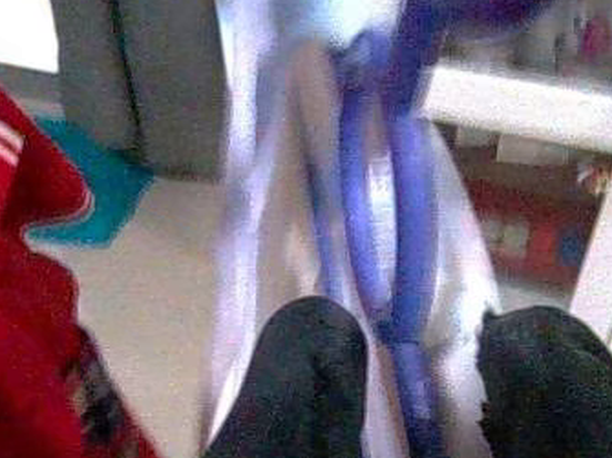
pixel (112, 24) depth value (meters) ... 1.17
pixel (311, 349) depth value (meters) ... 0.08
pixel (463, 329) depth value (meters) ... 0.10
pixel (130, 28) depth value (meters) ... 1.17
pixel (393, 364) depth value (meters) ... 0.10
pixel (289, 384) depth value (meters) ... 0.08
